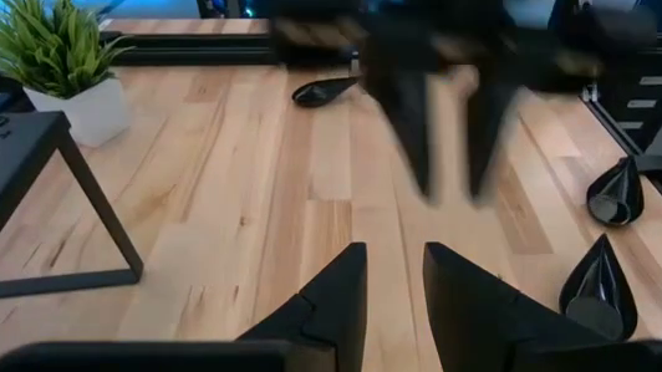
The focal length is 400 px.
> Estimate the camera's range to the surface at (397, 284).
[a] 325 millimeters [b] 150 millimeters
a
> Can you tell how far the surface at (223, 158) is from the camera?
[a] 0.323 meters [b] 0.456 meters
b
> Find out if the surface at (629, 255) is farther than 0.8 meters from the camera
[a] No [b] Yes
a
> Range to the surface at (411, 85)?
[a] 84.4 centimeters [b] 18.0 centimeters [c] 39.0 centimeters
b
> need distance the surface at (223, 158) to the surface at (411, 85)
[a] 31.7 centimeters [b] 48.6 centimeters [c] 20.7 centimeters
a
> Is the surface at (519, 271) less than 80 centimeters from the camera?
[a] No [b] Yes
b
